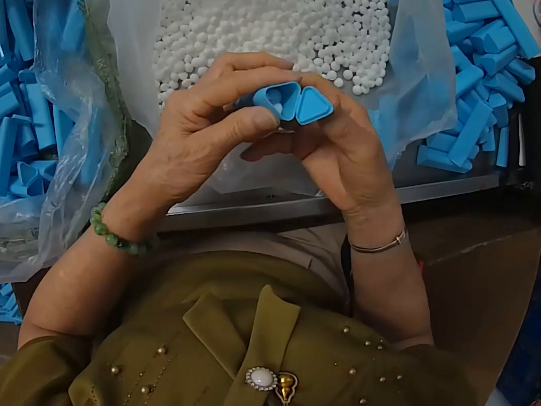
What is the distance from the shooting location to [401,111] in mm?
309

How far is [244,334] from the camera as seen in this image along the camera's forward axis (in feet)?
0.696

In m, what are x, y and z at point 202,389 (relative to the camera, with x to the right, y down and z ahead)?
(-0.038, 0.117, 0.171)

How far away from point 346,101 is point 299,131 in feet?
0.183

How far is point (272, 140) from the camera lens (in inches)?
10.26

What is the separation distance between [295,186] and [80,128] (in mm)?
237

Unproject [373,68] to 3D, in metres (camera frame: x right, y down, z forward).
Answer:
(0.125, -0.154, 0.337)

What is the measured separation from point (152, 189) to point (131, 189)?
19 mm

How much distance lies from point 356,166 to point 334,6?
21.7cm

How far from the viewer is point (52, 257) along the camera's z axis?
0.272 m

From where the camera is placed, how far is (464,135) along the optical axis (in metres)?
0.346

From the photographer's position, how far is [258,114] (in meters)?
0.206

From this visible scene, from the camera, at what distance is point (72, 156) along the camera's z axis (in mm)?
227

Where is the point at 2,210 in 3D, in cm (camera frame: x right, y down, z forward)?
(-26.7, 1.3, 23.8)

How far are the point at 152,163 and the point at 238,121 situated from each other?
0.222 feet

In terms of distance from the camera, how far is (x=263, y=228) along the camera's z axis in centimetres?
41.7

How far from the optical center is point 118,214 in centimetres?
22.4
